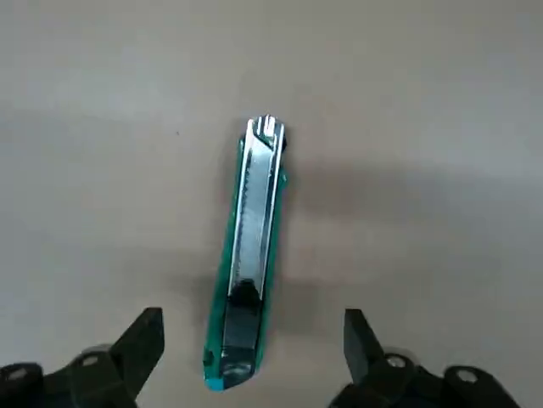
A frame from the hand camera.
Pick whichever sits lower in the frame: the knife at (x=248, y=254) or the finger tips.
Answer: the finger tips
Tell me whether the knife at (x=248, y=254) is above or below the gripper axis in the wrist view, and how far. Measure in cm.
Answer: 1.9 cm up
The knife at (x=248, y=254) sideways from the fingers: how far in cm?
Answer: 0.7 cm to the left
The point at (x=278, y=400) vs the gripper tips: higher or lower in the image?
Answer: lower
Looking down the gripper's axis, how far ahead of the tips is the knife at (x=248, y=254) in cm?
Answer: 3.9 cm
